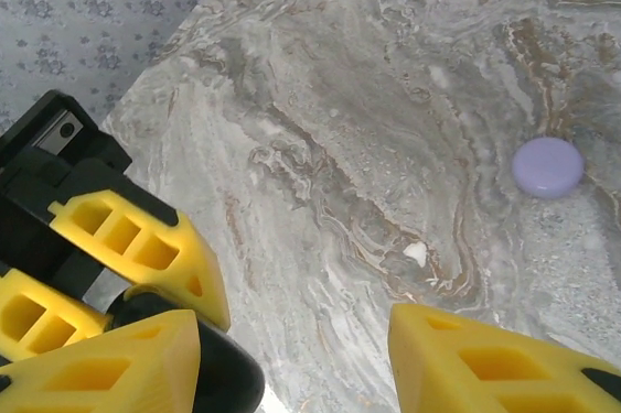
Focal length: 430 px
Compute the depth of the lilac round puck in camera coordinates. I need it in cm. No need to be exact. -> 33 centimeters
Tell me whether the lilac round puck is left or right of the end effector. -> right
